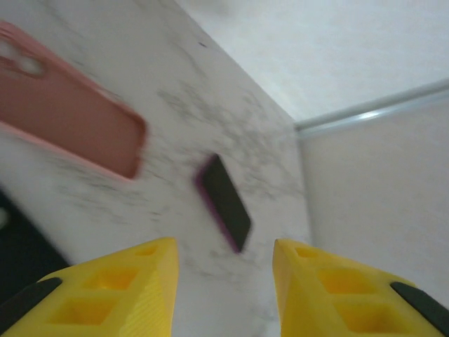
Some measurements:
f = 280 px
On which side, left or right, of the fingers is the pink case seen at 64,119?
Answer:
For the pink case seen at 64,119, it's left.
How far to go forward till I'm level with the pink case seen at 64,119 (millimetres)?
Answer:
Estimated 146 millimetres.
